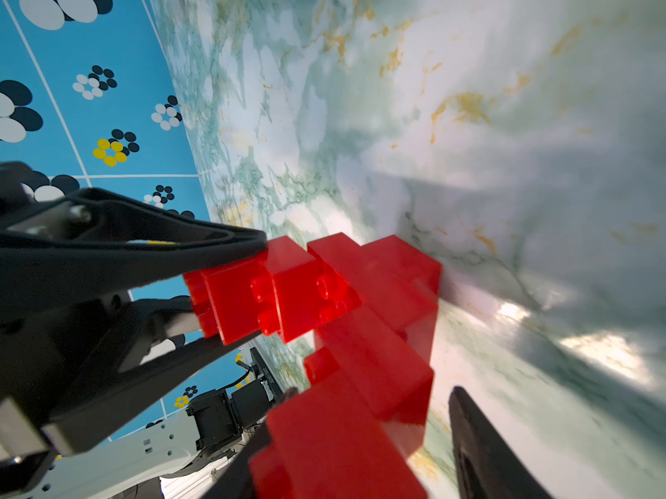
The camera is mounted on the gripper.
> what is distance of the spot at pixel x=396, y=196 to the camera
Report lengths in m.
0.118 m
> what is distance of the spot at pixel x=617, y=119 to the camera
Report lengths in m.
0.053 m
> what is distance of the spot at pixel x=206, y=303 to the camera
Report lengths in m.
0.124 m
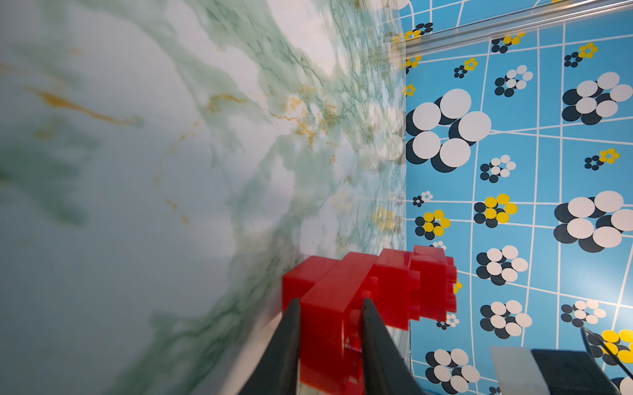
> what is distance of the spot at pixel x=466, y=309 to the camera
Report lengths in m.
0.621 m
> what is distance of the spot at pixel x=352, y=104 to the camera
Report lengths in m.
0.209 m
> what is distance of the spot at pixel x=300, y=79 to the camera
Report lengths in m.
0.125 m
